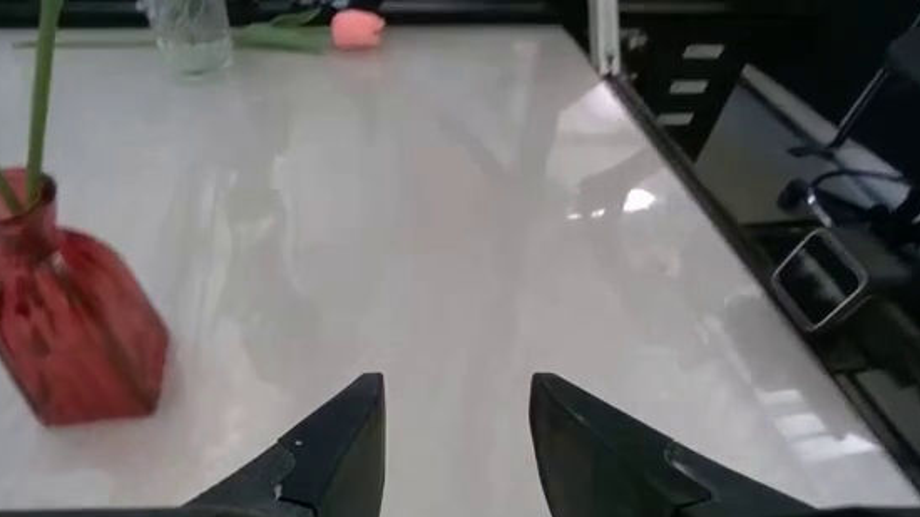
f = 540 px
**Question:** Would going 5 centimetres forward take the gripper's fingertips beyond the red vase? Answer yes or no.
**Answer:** no

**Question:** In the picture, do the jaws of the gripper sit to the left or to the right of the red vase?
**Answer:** right

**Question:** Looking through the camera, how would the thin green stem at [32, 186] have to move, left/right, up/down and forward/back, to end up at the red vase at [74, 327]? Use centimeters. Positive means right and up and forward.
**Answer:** +0.2, -5.2, +2.2

